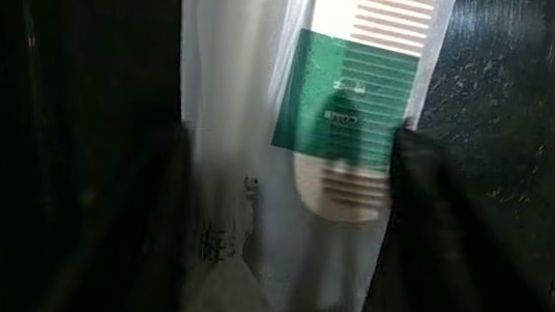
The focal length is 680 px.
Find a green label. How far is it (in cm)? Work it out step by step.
Location: (352, 77)
Edge pixels: (329, 159), (360, 44)
Size in the image = √((360 − 329)² + (159 − 44)²) = 119 px
Physical size ≈ 2.8 cm
Distance from the camera = focal length × physical size / size in the image = 680 × 2.8 / 119 = 16.0 cm
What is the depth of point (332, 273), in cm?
17.0
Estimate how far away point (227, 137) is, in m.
0.154
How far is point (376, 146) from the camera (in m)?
0.162
